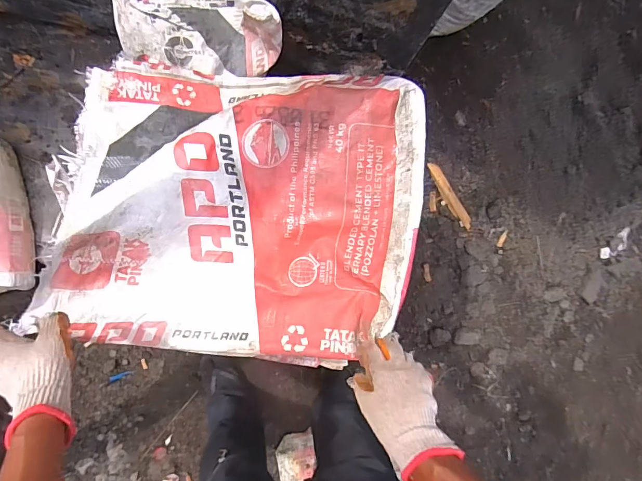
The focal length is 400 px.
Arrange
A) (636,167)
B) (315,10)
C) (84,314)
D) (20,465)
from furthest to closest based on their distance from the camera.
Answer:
1. (636,167)
2. (315,10)
3. (84,314)
4. (20,465)

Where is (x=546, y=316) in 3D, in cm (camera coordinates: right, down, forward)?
(72.8, 24.8, 137.4)

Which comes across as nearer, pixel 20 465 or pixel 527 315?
pixel 20 465

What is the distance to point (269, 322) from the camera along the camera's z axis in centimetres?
61.6

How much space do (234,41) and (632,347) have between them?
1.592 m

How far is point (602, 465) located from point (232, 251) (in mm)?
1474

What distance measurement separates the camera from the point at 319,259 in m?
0.624

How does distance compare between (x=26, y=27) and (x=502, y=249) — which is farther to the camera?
(x=502, y=249)

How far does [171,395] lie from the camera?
1107 millimetres

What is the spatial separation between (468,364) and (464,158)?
0.663 m

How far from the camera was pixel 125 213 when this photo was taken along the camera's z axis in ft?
1.902

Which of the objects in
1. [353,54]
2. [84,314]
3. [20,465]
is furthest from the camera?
[353,54]

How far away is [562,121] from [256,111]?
125.8cm

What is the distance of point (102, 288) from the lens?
562 mm

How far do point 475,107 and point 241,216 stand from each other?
1.023 m

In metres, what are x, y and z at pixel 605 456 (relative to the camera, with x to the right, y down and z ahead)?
(0.921, 0.704, 1.393)

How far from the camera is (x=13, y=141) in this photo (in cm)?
99.1

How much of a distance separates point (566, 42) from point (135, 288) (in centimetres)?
161.2

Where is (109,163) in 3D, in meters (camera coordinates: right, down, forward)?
(-0.349, -0.126, 0.631)

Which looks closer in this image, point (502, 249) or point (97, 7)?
point (97, 7)

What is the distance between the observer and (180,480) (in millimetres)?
1110

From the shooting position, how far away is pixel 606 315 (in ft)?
4.698

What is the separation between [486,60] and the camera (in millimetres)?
1352
